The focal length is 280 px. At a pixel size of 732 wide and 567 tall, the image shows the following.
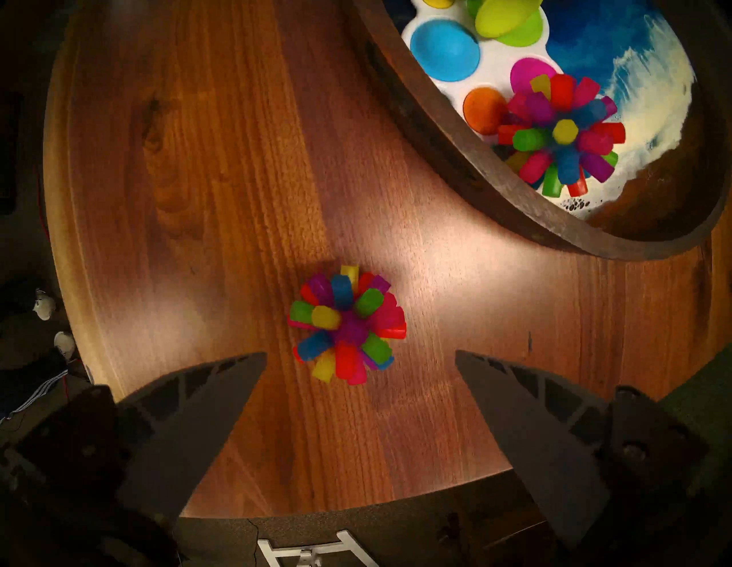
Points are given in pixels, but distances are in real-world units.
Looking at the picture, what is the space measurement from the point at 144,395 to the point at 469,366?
103 mm

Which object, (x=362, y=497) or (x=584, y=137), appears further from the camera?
(x=362, y=497)

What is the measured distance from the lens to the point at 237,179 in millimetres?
195

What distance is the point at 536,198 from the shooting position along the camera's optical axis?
15.3 cm

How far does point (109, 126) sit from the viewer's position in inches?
7.24

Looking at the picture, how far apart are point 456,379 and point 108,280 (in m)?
0.306

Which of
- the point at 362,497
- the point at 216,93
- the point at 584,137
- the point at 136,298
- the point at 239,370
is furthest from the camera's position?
the point at 362,497

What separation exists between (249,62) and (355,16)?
8.8 centimetres

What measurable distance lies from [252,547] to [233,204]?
1.866 metres

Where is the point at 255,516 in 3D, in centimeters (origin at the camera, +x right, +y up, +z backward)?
(-11.0, -24.5, -24.9)

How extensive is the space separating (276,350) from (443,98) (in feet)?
0.677

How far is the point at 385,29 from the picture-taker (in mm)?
134

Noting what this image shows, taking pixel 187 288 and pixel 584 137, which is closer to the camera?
pixel 584 137

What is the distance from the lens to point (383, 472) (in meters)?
0.240

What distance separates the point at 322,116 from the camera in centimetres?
18.9

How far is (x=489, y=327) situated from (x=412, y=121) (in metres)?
0.163

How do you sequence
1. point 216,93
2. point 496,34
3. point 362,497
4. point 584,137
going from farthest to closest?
point 362,497 > point 216,93 > point 496,34 > point 584,137

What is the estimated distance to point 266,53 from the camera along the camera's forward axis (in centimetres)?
17.9

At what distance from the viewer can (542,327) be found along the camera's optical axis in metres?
0.218

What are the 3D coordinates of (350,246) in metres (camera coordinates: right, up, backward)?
(-0.008, 0.026, -0.205)

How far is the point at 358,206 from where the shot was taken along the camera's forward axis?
0.657 ft

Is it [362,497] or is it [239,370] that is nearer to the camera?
[239,370]

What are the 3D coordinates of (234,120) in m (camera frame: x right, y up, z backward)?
(-0.092, 0.118, -0.188)
